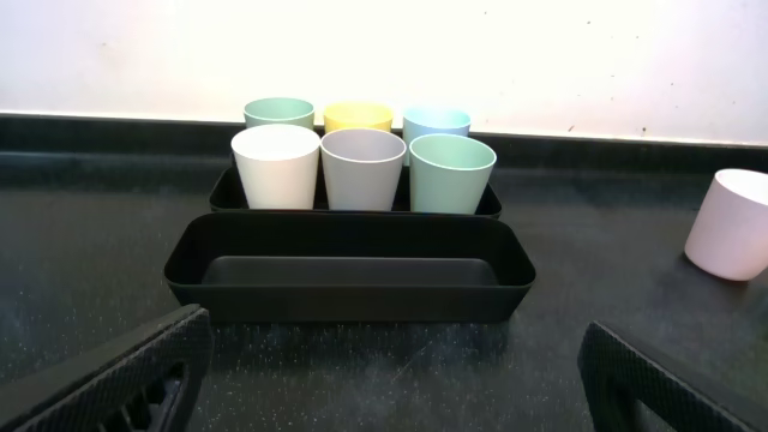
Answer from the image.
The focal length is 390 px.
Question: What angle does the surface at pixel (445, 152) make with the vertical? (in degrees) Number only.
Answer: 24

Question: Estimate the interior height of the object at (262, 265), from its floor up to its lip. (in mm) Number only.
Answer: 43

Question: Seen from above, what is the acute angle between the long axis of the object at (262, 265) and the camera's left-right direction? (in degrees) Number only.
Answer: 5

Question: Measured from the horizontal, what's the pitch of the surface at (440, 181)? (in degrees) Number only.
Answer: 86

